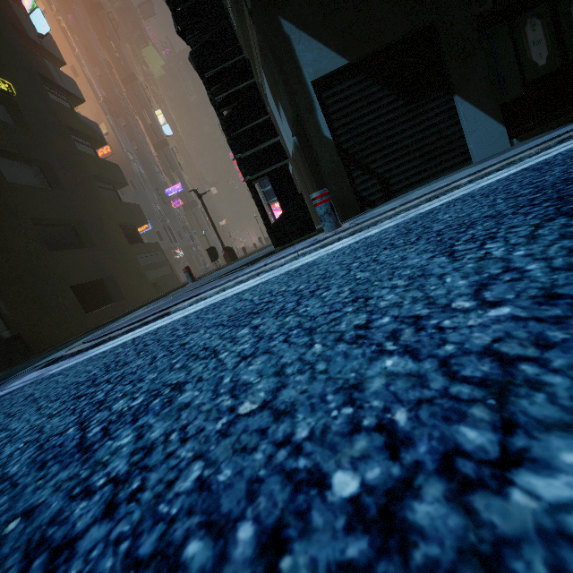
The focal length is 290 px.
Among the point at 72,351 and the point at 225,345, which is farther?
the point at 72,351

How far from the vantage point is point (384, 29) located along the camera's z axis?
496 centimetres

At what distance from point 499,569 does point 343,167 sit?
581cm

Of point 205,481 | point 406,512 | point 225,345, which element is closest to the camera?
point 406,512

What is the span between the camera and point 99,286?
1469cm

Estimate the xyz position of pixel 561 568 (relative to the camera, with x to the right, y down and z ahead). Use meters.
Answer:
(0.20, 0.20, 0.21)

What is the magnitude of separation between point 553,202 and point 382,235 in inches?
41.8

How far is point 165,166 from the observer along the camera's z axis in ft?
134

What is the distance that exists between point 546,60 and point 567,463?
814 centimetres

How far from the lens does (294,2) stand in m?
4.91

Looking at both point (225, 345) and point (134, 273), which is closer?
point (225, 345)

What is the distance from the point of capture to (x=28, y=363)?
252 inches

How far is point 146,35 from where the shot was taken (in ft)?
204

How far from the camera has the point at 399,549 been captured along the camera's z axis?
257 millimetres

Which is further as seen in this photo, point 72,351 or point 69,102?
point 69,102

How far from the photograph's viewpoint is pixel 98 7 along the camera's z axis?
122 ft

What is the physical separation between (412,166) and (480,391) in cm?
604

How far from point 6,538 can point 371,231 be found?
2.59 meters

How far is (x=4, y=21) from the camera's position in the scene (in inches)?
594

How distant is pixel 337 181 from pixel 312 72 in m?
1.91

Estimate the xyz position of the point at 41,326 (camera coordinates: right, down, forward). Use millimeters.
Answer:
(-8747, 1423, 10234)

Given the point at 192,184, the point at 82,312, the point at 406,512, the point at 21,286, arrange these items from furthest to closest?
the point at 192,184
the point at 82,312
the point at 21,286
the point at 406,512

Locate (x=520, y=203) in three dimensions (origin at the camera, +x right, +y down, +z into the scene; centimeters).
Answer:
(101, -36, 124)
